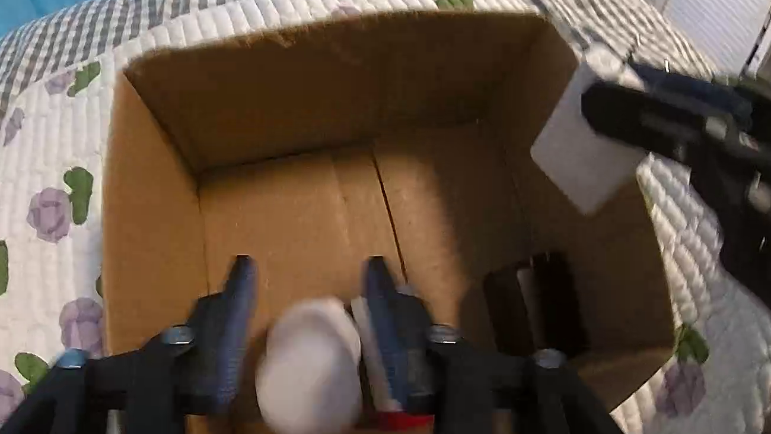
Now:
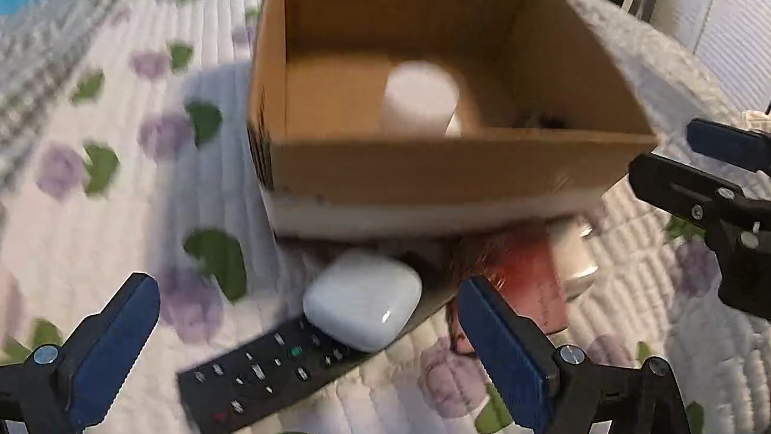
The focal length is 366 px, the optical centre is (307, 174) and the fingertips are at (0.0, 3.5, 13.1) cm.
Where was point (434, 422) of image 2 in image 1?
out of view
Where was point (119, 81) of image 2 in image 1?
[22, 247]
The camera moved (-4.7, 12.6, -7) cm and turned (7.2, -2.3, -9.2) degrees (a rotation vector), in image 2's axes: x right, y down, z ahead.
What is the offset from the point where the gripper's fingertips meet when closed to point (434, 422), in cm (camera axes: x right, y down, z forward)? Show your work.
In image 1: out of view, so can't triangulate
Estimated depth ≈ 14.2 cm
Right of the camera ≈ 6.3 cm
Down from the camera ≈ 12.2 cm
Offset = (right, down, depth) - fingertips = (6.3, 12.2, 14.2) - (0.0, 3.5, 13.1) = (6.3, 8.7, 1.1) cm
Would closing now pinch that exact spot? no
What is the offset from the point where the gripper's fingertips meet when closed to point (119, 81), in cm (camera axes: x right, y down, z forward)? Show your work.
In image 1: (22, 247)
Lens distortion: too large to triangulate
Estimated depth ≈ 27.4 cm
Right of the camera ≈ -15.9 cm
Down from the camera ≈ -7.9 cm
Offset = (right, down, depth) - fingertips = (-15.9, -7.9, 27.4) - (0.0, 3.5, 13.1) = (-15.9, -11.4, 14.3) cm
Would closing now pinch that exact spot? no
